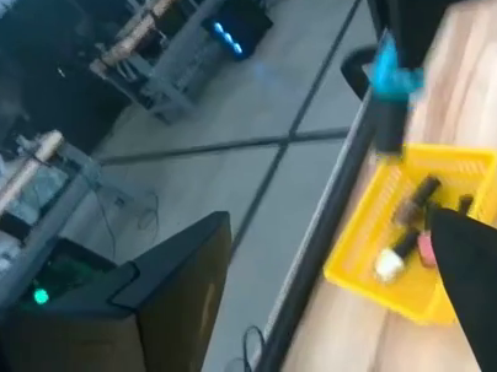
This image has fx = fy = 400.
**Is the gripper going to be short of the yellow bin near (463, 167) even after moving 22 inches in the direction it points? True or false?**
False.

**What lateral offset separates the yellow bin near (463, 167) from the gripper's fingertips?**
5.4 inches right.

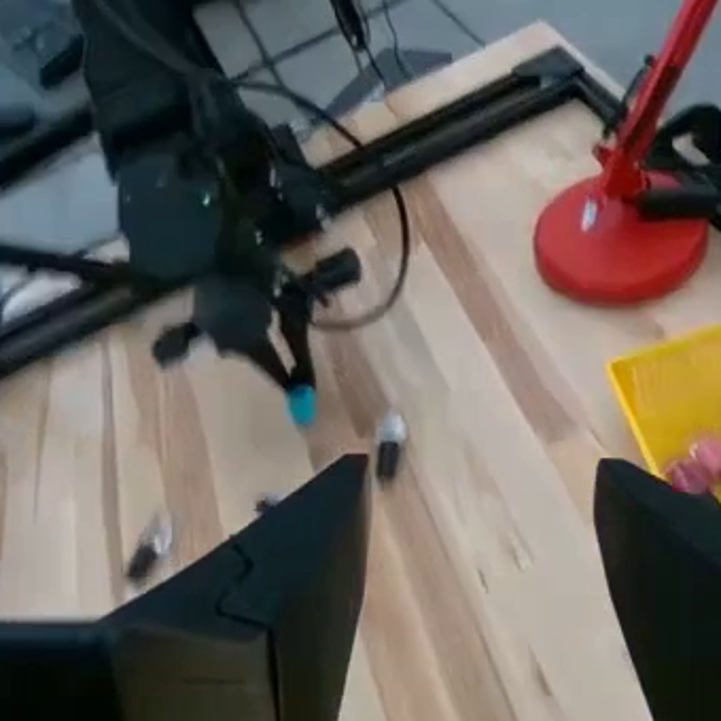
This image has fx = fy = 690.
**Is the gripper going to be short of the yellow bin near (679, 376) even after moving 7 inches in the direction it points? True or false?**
True.

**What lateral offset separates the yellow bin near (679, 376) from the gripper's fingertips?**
6.9 inches right.

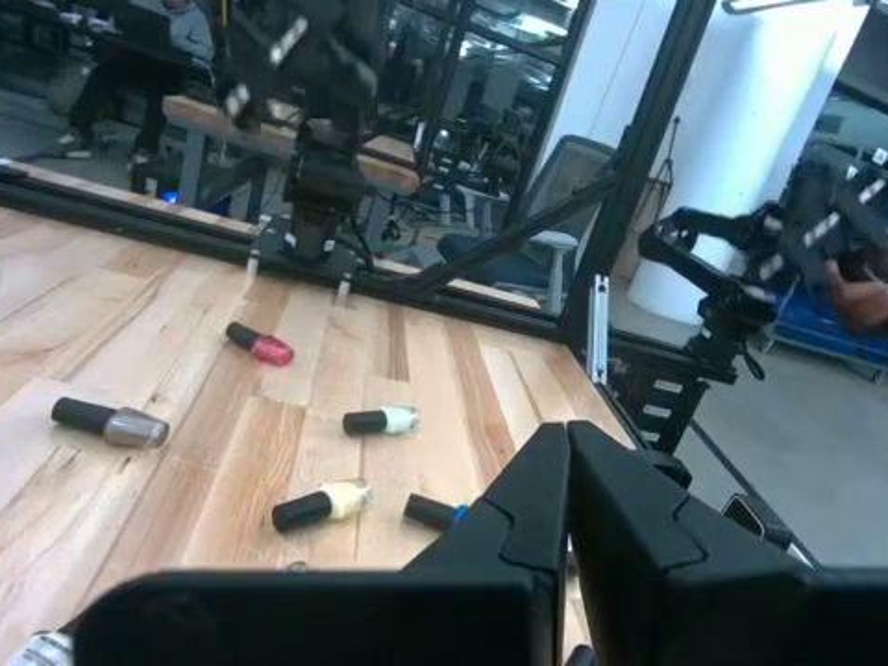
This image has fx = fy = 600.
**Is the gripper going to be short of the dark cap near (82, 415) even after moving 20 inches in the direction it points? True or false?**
False.

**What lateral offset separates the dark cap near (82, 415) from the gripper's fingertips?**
10.9 inches left.

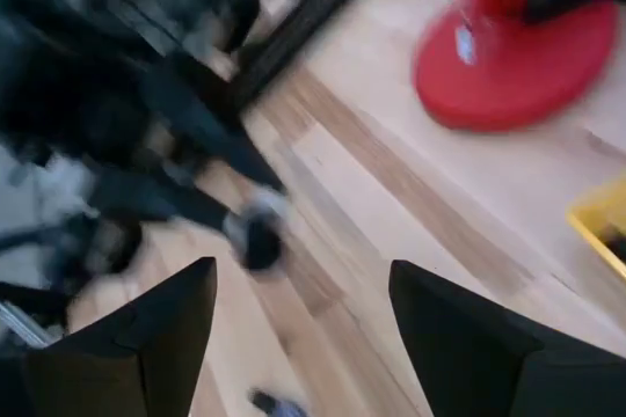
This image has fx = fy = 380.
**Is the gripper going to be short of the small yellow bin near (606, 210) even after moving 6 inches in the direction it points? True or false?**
False.

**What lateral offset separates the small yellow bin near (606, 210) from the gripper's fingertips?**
7.4 inches right.

